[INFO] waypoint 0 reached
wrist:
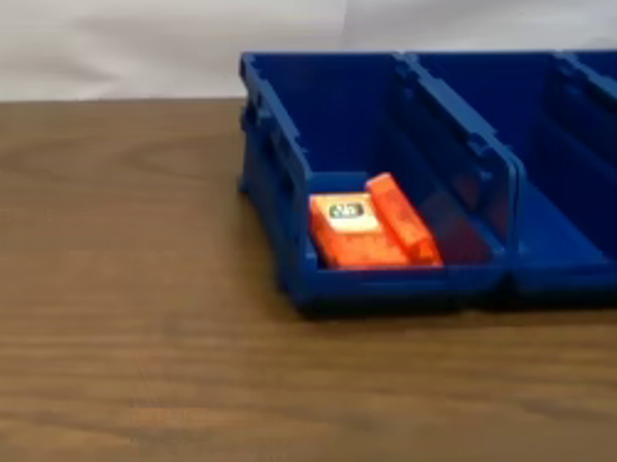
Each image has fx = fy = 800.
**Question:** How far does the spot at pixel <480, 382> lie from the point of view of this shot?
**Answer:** around 15.1 inches

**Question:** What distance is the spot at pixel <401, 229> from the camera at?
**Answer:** around 16.3 inches

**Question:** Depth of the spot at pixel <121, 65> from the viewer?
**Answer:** around 23.2 inches

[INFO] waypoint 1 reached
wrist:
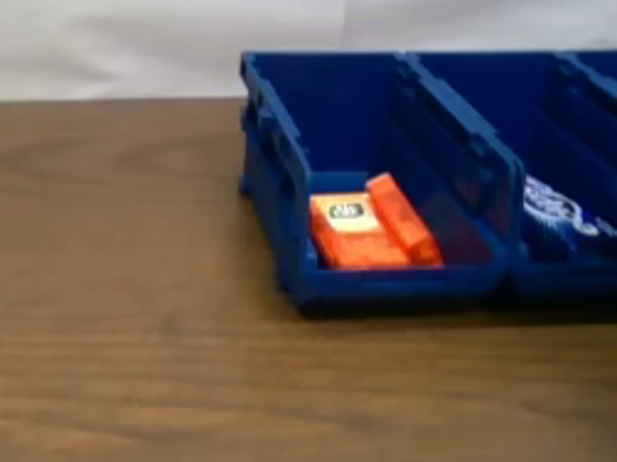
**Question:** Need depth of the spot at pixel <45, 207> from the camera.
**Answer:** around 18.2 inches

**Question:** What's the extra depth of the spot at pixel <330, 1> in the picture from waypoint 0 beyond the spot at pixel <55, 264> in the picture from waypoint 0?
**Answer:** around 7.2 inches

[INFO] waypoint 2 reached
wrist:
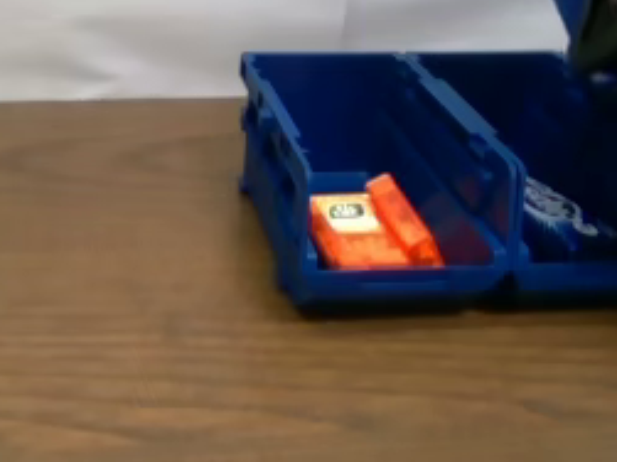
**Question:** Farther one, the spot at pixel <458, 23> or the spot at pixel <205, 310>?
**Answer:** the spot at pixel <458, 23>

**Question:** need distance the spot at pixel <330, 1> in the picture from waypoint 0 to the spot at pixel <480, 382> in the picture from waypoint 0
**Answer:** around 12.7 inches

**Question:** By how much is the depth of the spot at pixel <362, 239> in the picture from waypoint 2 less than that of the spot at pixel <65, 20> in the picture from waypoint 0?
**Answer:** 5.9 inches

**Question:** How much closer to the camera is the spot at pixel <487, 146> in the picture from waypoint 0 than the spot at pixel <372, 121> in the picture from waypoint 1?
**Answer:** 4.4 inches

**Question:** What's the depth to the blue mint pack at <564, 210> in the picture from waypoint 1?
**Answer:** around 18.1 inches

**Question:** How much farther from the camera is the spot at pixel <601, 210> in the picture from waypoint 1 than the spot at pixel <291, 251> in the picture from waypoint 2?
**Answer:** 3.6 inches

